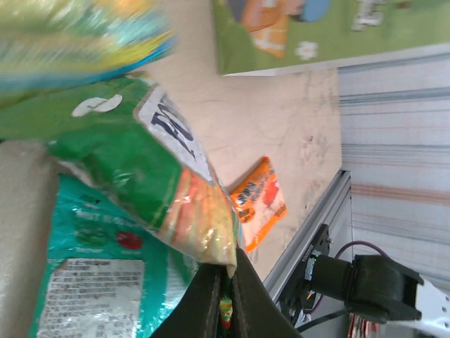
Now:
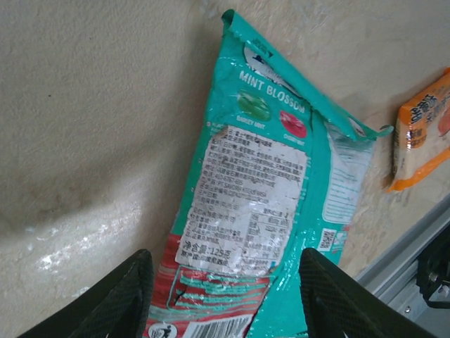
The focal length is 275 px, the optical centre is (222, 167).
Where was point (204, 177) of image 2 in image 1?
[48, 306]
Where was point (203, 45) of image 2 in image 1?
[45, 190]
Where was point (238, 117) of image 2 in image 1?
[77, 249]
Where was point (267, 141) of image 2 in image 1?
[105, 261]
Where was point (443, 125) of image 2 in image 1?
[267, 199]
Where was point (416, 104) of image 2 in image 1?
[241, 191]
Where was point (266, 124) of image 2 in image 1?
[103, 248]
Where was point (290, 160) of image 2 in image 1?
[129, 270]
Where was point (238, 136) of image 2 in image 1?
[78, 264]
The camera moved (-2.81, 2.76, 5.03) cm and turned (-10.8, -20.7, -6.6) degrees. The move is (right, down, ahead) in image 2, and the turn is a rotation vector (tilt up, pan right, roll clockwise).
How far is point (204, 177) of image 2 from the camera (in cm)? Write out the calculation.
Match in image 1: (48, 306)
Lens distortion: small
With the camera's turn undone = (48, 306) rotated by (10.8, 20.7, 6.6) degrees = (163, 220)
Shift in y = 220 - 177 = 43 px
Pixels from centre = 220 - 167 = 53 px
Depth = (focal length * move down - pixels from centre * move ahead) / shift = (275 * 2.76 - 53 * 5.03) / 43 = (759 - 266.59) / 43 = 492.41 / 43 = 11.5 cm
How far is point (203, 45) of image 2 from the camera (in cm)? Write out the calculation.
Match in image 1: (45, 190)
Lens distortion: small
With the camera's turn undone = (45, 190) rotated by (10.8, 20.7, 6.6) degrees = (164, 125)
Shift in y = 125 - 45 = 80 px
Pixels from centre = 125 - 167 = -42 px
Depth = (focal length * move down - pixels from centre * move ahead) / shift = (275 * 2.76 - (-42) * 5.03) / 80 = (759 - (-211.26)) / 80 = 970.26 / 80 = 12.1 cm
